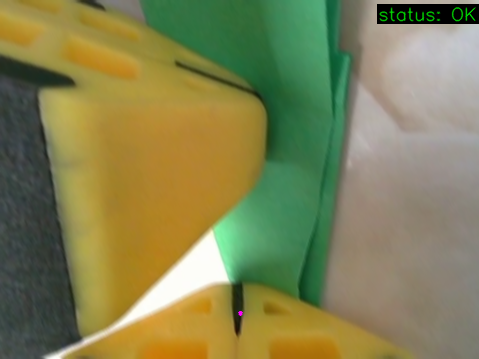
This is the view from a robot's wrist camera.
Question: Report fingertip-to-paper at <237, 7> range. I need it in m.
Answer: About 0.060 meters

